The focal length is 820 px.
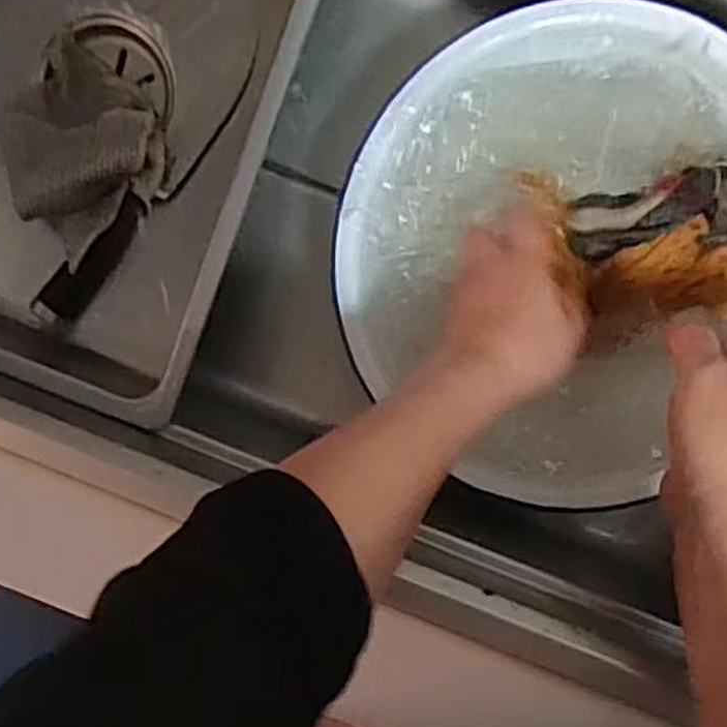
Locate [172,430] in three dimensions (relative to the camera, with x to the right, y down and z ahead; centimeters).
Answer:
(-11.0, 4.2, 47.3)

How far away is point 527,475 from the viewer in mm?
497

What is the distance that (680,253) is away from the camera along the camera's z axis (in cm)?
52.9

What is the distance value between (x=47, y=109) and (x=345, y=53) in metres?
0.206

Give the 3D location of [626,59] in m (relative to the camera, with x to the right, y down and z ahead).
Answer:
(0.160, -0.178, 0.541)

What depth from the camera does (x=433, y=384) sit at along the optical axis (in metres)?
0.421

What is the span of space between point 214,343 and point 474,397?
29.6 cm

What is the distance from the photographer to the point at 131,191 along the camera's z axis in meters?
0.543

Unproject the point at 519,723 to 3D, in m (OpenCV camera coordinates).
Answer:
(0.079, 0.181, 0.383)

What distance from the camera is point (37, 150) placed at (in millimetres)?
558

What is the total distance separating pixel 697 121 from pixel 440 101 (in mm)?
158

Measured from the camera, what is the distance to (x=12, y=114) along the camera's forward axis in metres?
0.571

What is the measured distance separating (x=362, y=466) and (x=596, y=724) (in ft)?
0.577

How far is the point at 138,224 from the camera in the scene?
1.846ft

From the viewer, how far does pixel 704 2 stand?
20.10 inches

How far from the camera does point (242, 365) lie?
678mm
